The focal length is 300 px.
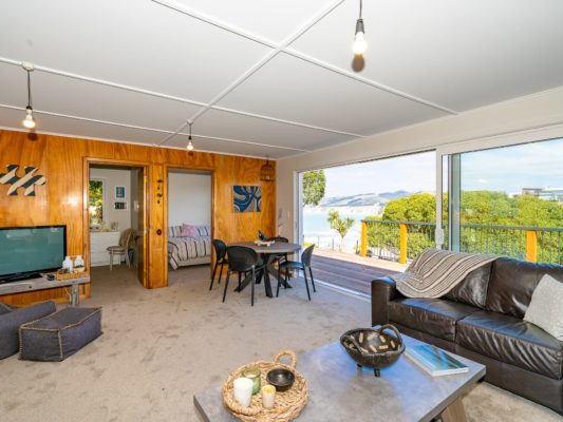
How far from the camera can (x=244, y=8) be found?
1510mm

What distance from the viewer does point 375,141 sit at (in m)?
4.22

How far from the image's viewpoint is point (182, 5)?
1482 mm

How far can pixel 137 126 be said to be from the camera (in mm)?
3659

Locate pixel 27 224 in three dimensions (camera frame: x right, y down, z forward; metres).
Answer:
(-3.34, 0.17, 3.85)

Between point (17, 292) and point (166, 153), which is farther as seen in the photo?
point (166, 153)

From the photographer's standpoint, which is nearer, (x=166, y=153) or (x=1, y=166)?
(x=1, y=166)

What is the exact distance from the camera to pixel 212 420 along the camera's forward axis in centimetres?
125

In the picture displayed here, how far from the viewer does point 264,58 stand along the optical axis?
2.02 meters

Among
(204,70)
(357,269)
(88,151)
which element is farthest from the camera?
(357,269)

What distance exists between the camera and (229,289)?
4.77 m

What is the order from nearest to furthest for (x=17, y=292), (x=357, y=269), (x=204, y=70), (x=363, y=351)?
(x=363, y=351) < (x=204, y=70) < (x=17, y=292) < (x=357, y=269)

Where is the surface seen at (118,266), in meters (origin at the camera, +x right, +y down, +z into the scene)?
(-3.70, 1.26, 6.68)

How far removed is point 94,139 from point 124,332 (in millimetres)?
2841

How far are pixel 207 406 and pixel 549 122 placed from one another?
3.44 m

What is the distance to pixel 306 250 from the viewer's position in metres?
4.40

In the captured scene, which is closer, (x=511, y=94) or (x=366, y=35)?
(x=366, y=35)

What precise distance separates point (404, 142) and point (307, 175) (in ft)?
19.1

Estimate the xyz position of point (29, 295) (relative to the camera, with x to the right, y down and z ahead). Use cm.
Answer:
(-333, 112, 385)

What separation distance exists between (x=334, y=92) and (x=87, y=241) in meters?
3.99

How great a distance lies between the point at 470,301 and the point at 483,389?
2.52 feet

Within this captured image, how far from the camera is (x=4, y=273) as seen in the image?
341 centimetres

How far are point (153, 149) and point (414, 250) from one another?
5.10 m
